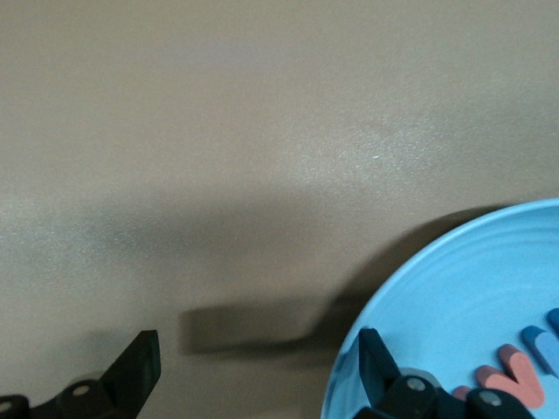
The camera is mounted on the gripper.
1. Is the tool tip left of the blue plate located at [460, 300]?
yes
